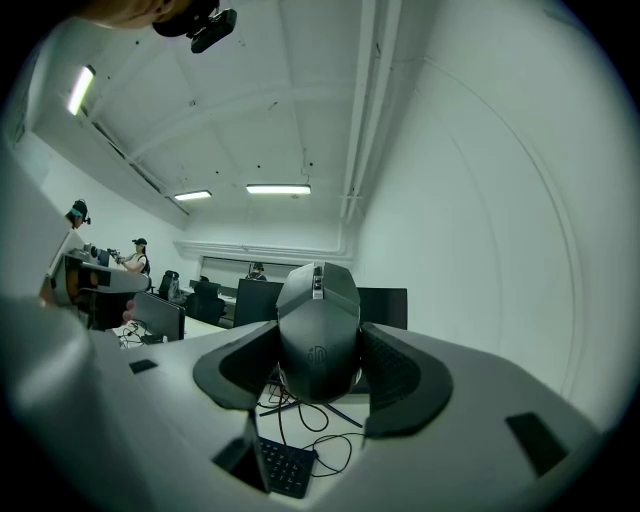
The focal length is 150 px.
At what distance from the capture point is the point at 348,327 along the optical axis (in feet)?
0.319

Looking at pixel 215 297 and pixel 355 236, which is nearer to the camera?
pixel 215 297

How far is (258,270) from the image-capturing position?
2.934 meters

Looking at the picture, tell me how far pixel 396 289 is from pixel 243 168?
3.566m

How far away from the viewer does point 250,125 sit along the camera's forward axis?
6.217 ft

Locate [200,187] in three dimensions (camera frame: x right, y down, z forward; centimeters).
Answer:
(-326.9, -179.9, 334.0)

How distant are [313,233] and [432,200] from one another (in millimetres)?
3000

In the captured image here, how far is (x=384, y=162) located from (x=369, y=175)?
731mm

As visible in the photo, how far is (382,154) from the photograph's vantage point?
1.902m

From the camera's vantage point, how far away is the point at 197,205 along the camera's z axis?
415.2cm

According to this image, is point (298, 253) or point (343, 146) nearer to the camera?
point (343, 146)

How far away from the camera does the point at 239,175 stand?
2.985 meters

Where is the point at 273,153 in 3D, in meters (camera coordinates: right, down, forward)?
(-0.854, -1.844, 2.452)

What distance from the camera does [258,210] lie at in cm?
403.6

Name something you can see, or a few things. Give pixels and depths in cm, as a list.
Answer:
- dark grey computer mouse (319, 330): 9.4 cm

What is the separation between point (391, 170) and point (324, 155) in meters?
1.367

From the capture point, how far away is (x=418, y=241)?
1.056 m

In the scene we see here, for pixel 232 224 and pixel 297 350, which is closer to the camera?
pixel 297 350
